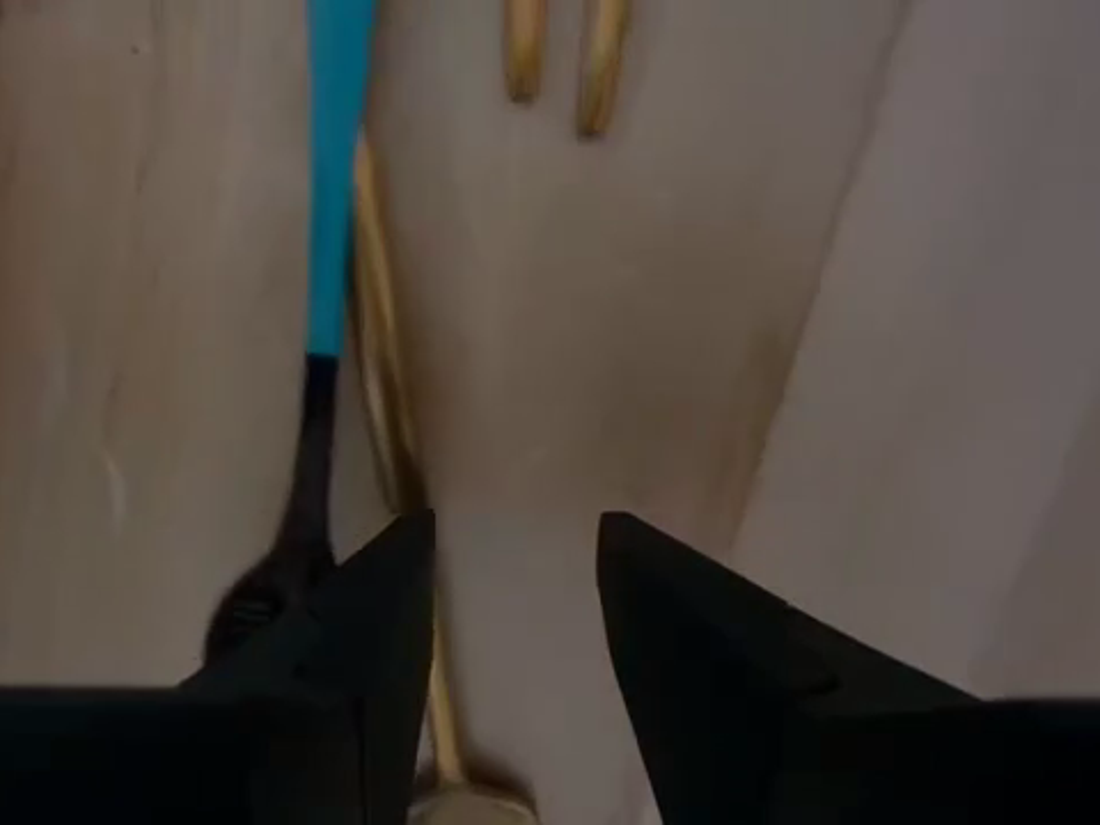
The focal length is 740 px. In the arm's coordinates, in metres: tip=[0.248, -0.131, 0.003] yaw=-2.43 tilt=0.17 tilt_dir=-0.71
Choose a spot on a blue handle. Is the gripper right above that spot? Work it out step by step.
Blue handle: at (344, 79)
Spot straight below the gripper: (523, 523)
Error right in the image ~ -0.026 m
Error up in the image ~ 0.066 m
Image right, in the arm's axes = (cos(yaw), sin(yaw)) = (cos(-2.43), sin(-2.43)) = (-0.757, -0.653)
Image up, in the arm's axes = (-sin(yaw), cos(yaw)) = (0.653, -0.757)
Move = error right * image right + error up * image up = -0.026 * (-0.757, -0.653) + 0.066 * (0.653, -0.757) = (0.063, -0.033) m
Goal = tip + move = (0.248, -0.131) + (0.063, -0.033) = (0.311, -0.164) m
Distance to move = sqrt(0.063**2 + (-0.033)**2) = 0.071 m
Lined up (within 0.02 m)? 0.071 >= 0.02, so no
